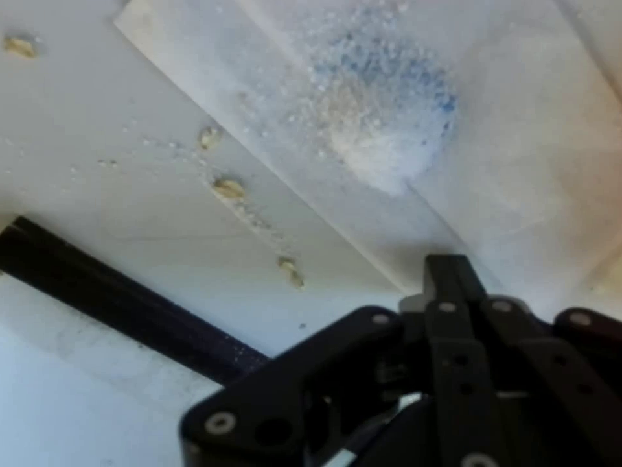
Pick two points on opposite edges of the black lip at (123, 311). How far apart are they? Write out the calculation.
Actual size ≈ 1.9 cm
Endpoints: (115, 329), (138, 283)
Apparent size = sqrt((138 - 115)^2 + (329 - 283)^2) = 51 px
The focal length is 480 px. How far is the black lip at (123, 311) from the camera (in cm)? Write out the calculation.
Depth = focal length * actual size / apparent size = 480 * 1.9 / 51 = 17.9 cm
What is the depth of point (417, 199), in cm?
16.5
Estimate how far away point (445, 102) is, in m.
0.150
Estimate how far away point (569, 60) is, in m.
0.146
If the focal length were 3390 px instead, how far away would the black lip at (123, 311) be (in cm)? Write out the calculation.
Depth = focal length * actual size / apparent size = 3390 * 1.9 / 51 = 126.3 cm
